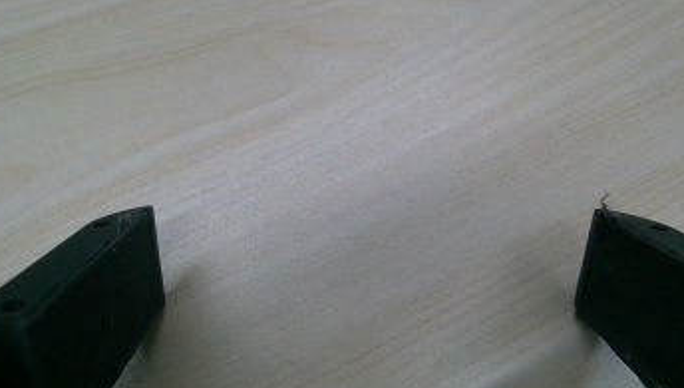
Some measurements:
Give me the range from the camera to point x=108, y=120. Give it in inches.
about 4.8 in
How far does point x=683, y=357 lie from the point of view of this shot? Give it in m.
about 0.067 m
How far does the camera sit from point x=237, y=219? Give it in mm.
about 108 mm
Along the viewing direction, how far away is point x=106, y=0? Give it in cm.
about 14.5 cm
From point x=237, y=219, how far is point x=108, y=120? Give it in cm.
about 5.1 cm
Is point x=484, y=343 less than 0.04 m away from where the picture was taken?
no
